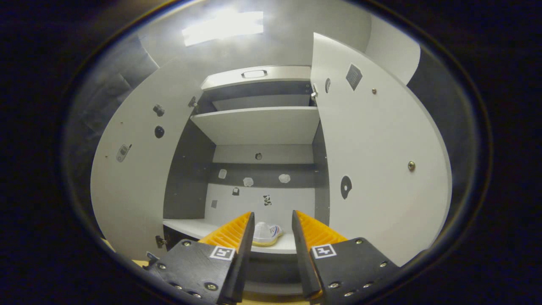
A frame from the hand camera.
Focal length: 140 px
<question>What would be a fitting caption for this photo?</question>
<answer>A gripper with orange-yellow fingers reaches toward an open white and grey cabinet.</answer>
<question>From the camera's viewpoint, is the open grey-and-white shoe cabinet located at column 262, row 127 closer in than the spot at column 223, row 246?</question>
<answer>no</answer>
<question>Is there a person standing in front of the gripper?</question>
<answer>No, nobody is in view.</answer>
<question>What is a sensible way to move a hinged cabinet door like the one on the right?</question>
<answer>Push its edge gently</answer>
